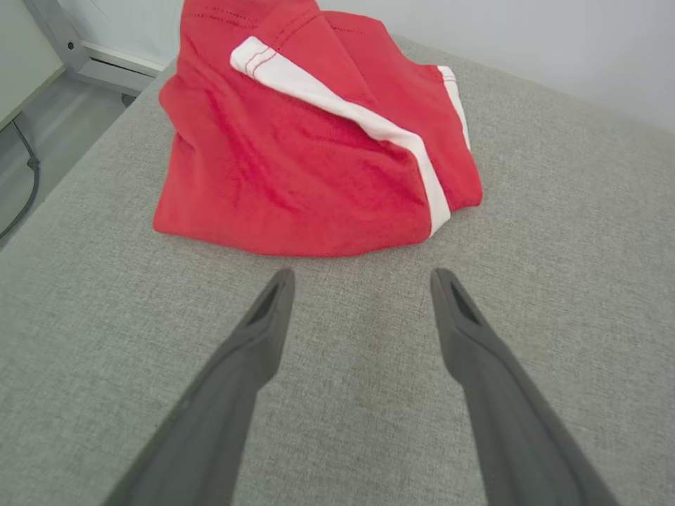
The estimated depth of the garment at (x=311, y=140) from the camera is 17.1 centimetres.
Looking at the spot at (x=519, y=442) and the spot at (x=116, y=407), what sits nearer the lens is the spot at (x=519, y=442).
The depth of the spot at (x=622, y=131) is 23.1 centimetres.
